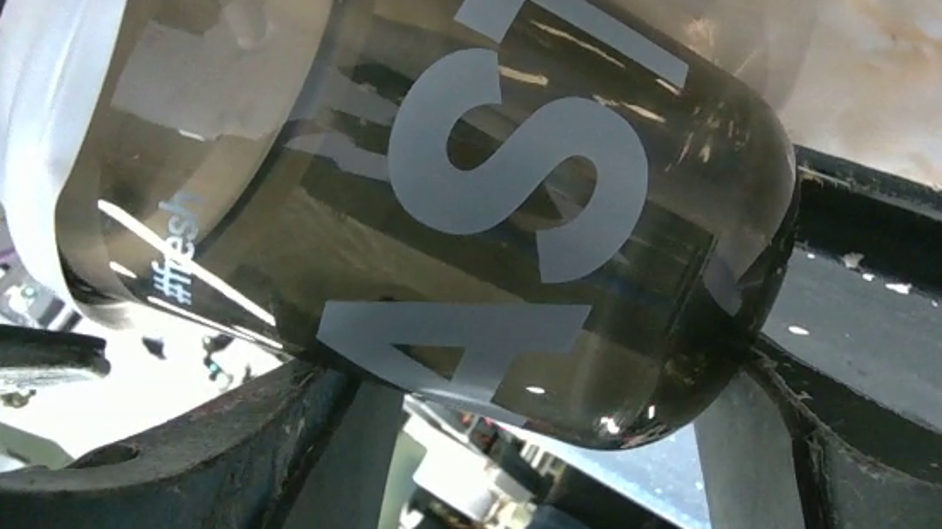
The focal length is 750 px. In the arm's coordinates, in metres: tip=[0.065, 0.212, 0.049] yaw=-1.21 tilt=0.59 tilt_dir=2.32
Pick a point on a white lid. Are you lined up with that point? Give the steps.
White lid: pixel (55, 40)
Where the gripper would land: (644, 156)
Gap right in the picture ~ -0.048 m
Gap up in the picture ~ 0.076 m
Picture right, in the arm's axes = (cos(yaw), sin(yaw)) = (cos(-1.21), sin(-1.21)) = (0.353, -0.936)
Picture up, in the arm's axes = (-sin(yaw), cos(yaw)) = (0.936, 0.353)
Move = gap right * picture right + gap up * picture up = -0.048 * (0.353, -0.936) + 0.076 * (0.936, 0.353) = (0.054, 0.072) m
Target = tip + move = (0.065, 0.212) + (0.054, 0.072) = (0.119, 0.284) m
Distance to move = sqrt(0.054**2 + 0.072**2) = 0.090 m
Lined up (within 0.02 m)? 0.090 >= 0.02, so no
